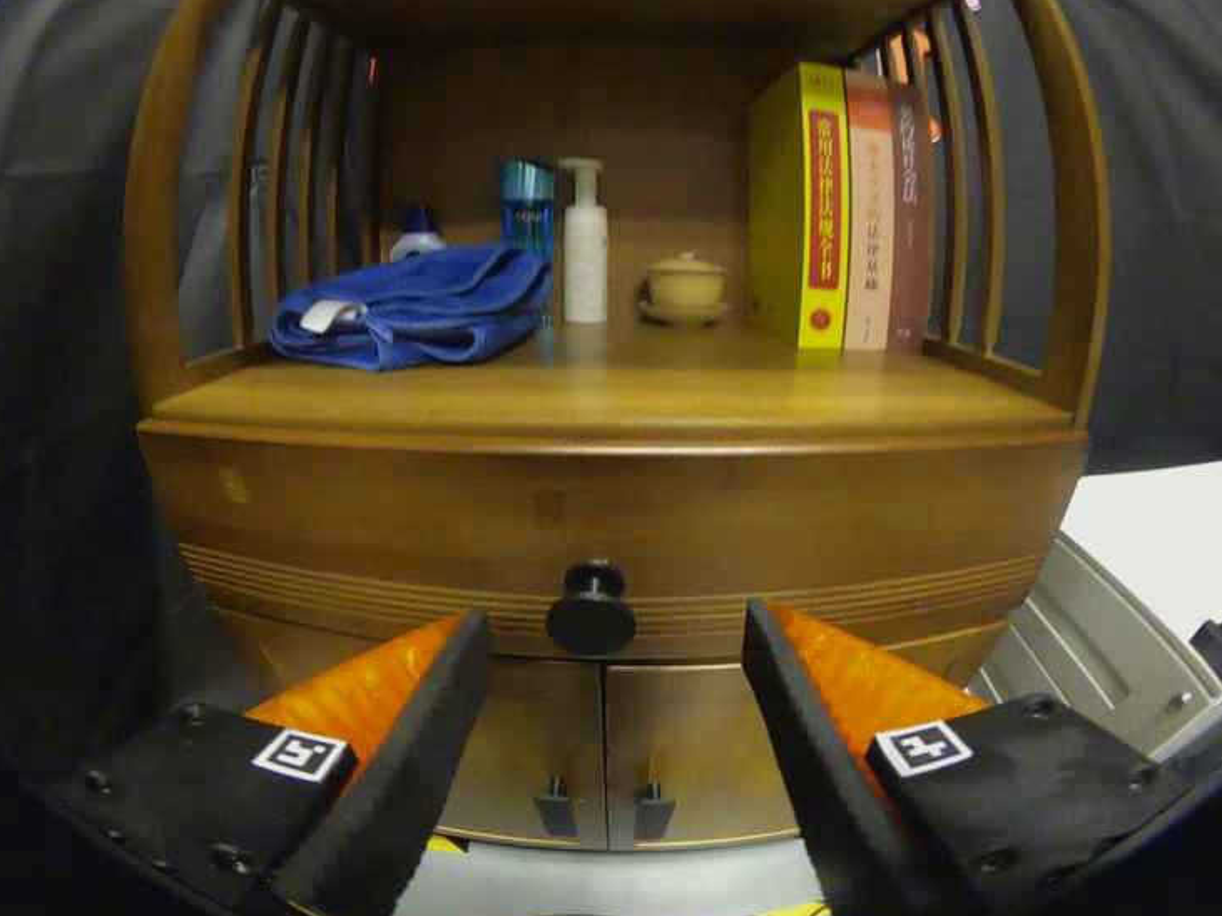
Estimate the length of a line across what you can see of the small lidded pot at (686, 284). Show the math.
True size: about 7.8 cm
Edges: (641, 288), (724, 288)
Size in pixels = 724 - 641 = 83 px
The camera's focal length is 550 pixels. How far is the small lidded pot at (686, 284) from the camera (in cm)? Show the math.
Distance = focal length * true size / size in pixels = 550 * 7.8 / 83 = 51.7 cm
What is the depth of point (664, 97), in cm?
53.3
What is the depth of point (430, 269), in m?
0.373
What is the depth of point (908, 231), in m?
0.386
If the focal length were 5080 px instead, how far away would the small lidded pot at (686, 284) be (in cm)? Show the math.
Distance = focal length * true size / size in pixels = 5080 * 7.8 / 83 = 477.4 cm
